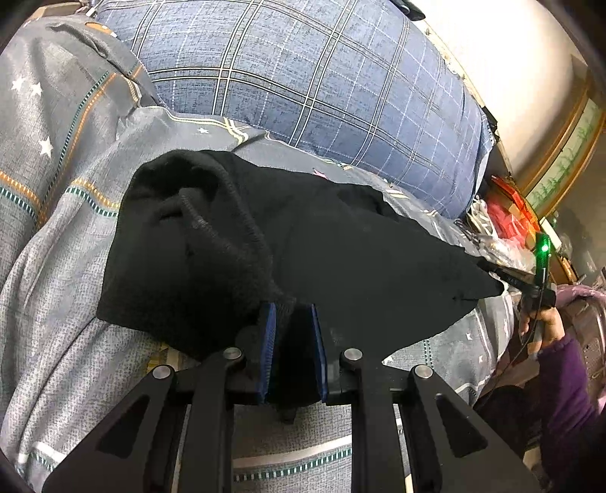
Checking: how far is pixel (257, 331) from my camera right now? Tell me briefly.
Looking through the camera, pixel (257, 331) is about 8.8cm away.
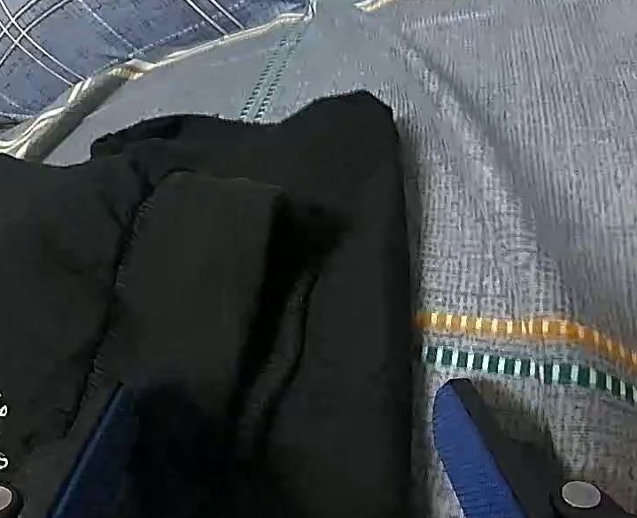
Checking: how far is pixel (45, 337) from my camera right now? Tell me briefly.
Looking through the camera, pixel (45, 337) is about 12.7cm away.
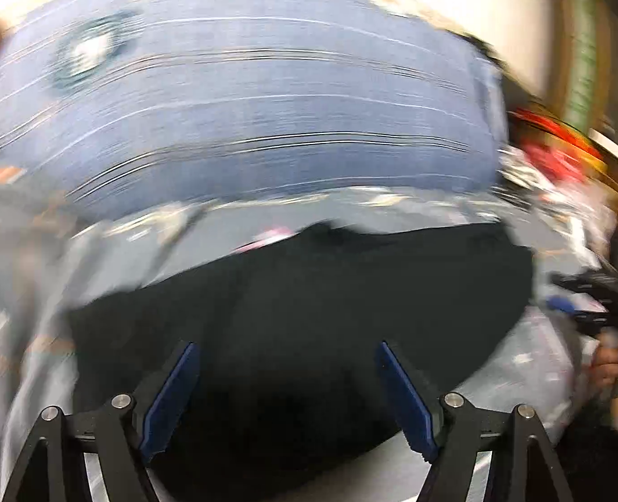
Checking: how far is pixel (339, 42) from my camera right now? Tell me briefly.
Looking through the camera, pixel (339, 42) is about 42.5cm away.
